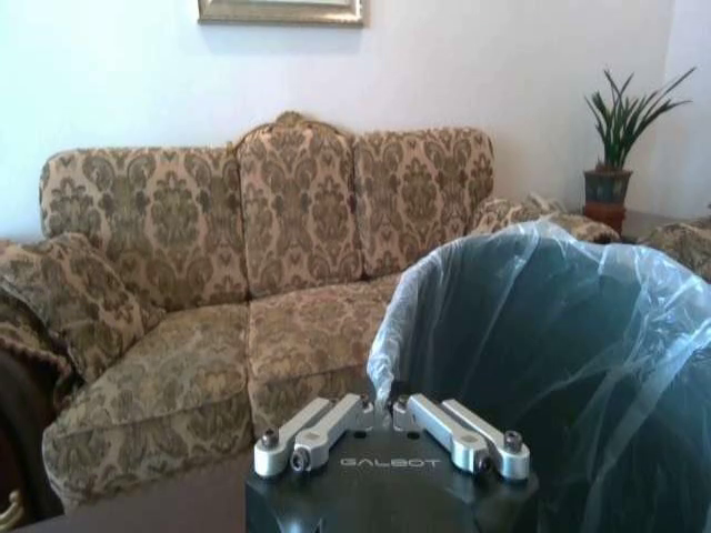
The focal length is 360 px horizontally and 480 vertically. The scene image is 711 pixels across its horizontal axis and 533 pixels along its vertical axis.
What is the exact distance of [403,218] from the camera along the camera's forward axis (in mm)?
1744

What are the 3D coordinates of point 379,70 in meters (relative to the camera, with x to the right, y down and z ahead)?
(0.112, -0.799, 1.948)

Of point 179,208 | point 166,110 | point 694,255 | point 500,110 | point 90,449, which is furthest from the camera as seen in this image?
point 500,110

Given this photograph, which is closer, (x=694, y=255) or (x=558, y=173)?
(x=694, y=255)

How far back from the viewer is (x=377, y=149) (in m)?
1.729

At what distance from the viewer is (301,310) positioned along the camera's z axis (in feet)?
4.632

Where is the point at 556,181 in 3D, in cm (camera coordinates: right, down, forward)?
(129.9, -42.7, 236.6)

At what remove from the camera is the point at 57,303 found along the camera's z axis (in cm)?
106.7

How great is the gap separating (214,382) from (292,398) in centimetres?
23.2

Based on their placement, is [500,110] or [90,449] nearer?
[90,449]

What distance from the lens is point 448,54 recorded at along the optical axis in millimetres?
2030

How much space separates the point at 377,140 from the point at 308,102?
0.419m

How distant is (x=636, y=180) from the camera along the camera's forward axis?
8.482 ft

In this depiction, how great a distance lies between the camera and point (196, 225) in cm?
152.2

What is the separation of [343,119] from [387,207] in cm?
48.5

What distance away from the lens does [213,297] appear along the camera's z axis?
154.2 cm

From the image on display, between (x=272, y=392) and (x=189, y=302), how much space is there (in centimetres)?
65.5

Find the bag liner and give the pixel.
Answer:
[554,334]
